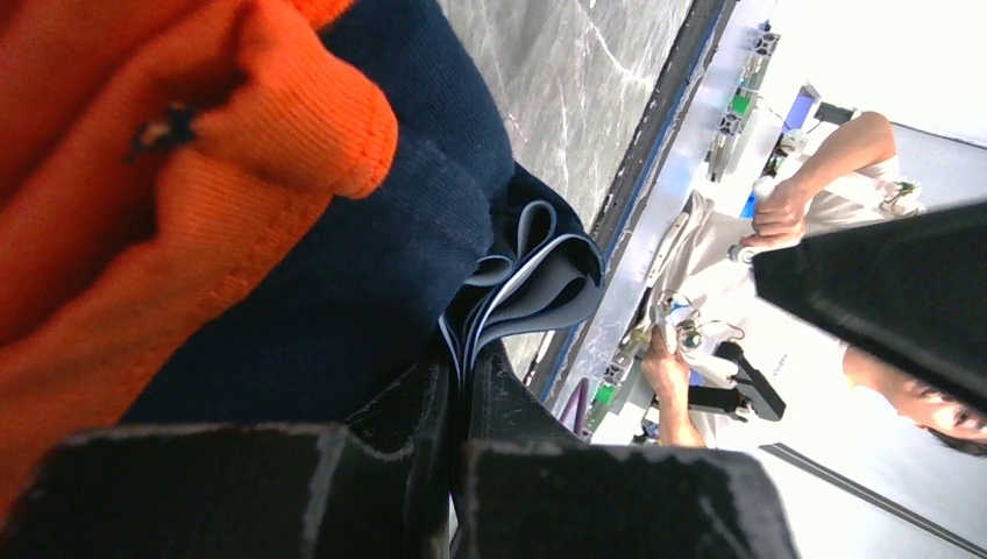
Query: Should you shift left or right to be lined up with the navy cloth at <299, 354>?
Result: Left
